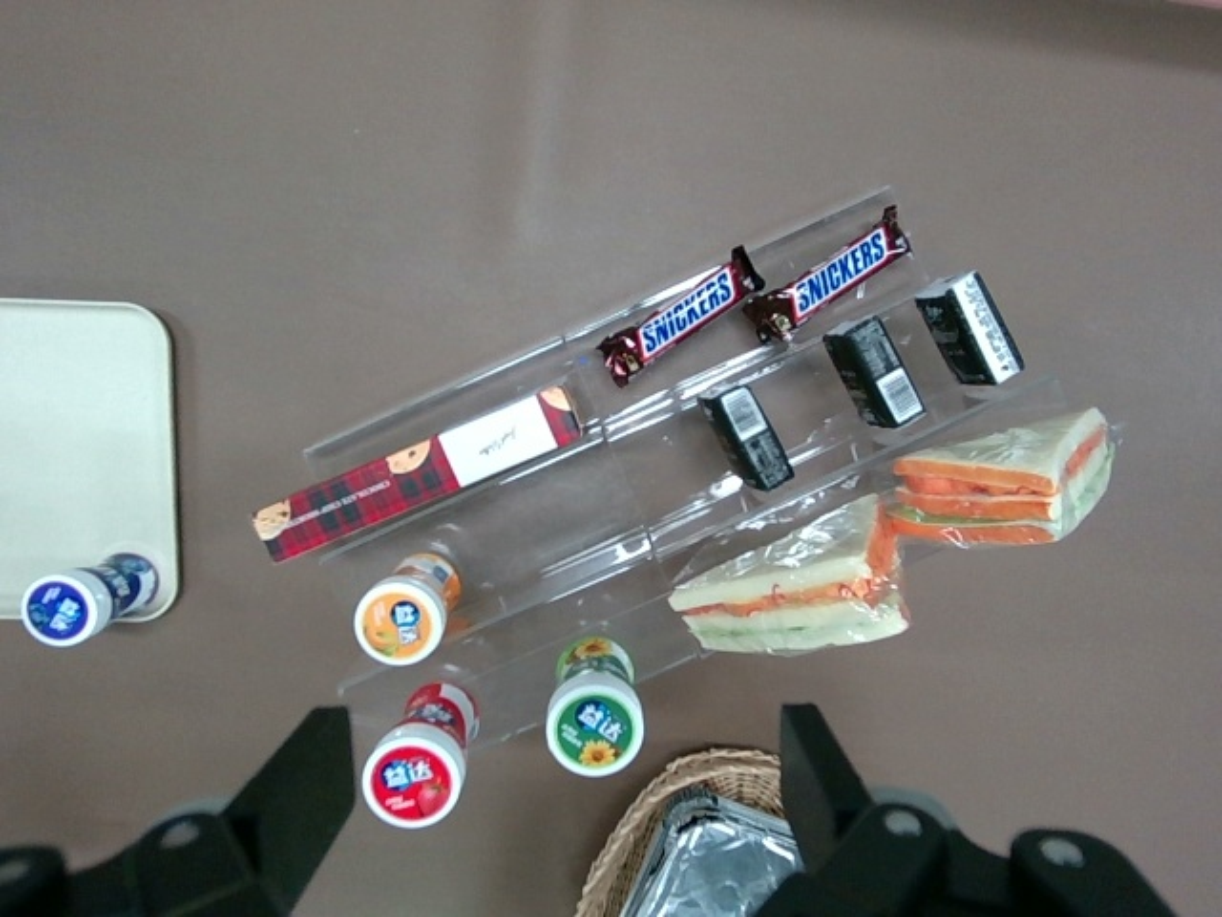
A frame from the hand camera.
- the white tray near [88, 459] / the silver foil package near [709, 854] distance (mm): 612
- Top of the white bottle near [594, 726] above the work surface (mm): 231
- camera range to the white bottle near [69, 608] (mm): 543
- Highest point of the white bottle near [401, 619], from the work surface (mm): 172
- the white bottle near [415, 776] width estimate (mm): 50
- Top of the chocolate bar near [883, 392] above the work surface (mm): 141
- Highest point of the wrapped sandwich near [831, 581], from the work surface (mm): 252
